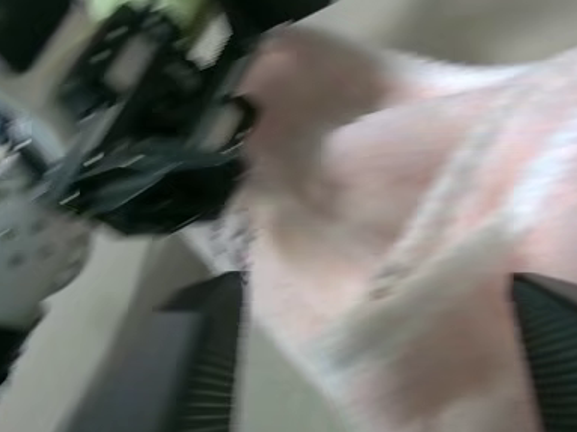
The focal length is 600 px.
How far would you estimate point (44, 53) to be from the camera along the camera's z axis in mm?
196

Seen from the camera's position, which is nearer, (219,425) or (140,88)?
(219,425)

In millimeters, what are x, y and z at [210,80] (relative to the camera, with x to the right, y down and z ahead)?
(-27, -46, 205)

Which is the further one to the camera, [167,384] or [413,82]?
[413,82]

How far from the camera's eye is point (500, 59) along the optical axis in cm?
17.5

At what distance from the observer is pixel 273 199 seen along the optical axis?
220mm

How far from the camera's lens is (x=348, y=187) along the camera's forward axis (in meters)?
0.20

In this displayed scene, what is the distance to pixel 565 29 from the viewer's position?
163mm

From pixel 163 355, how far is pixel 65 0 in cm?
16.2

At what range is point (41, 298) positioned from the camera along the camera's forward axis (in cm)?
27.7

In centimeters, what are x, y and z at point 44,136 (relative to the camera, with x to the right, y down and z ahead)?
(-8.3, -2.7, 20.6)

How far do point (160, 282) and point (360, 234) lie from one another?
0.14 metres

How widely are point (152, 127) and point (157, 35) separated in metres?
0.03

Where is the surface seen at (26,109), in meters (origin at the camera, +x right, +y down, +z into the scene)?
(-0.085, -0.035, 0.197)

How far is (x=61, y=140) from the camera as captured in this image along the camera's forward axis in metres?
0.20

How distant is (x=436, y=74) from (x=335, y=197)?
0.05 m

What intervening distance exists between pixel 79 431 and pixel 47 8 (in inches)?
6.51

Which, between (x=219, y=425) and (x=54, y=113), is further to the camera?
(x=54, y=113)

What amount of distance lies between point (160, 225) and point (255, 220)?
1.55 inches

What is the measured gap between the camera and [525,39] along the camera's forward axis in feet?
0.56

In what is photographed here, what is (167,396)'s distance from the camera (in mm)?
68
